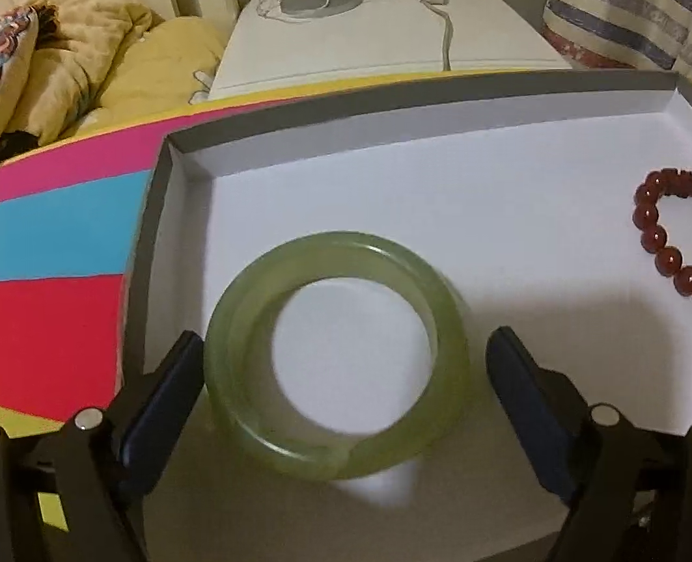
How far does the white nightstand near 381,38 lie from the point of view of this shot?
Its depth is about 50.8 cm.
I want the depth gap: how far behind point 500,457 is point 51,350?
Looks like 3.1 cm.
What distance is the white shallow box near 413,166 from the camera at?
It's about 17.0 cm away.
What distance separates point 353,208 from the camera?
Around 16.1 cm.
Who's farther from the camera here, point 78,172 or point 564,341?
Point 78,172.
